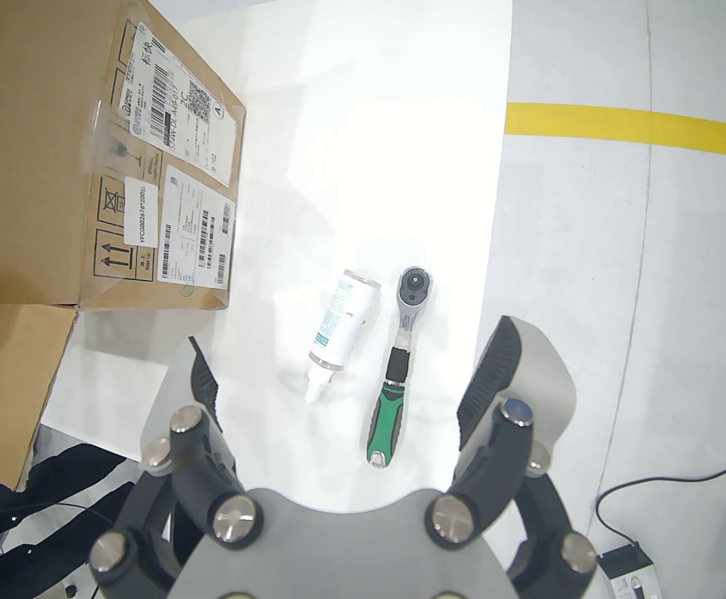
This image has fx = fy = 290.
(1) Tell me the distance between the white bottle at column 344, row 318 and the green-handled ratchet wrench at column 396, row 375.
Solution: Around 7.6cm, point to point.
(2) Depth comparison between the green-handled ratchet wrench at column 396, row 375 and the point at column 178, row 27: which is farther?
Solution: I think the point at column 178, row 27.
(3) need distance the point at column 435, row 3 to the point at column 292, row 217
Solution: About 27.3cm apart.
(4) Which is further off, the point at column 615, row 576 or the point at column 440, row 265?
Solution: I'd go with the point at column 615, row 576.
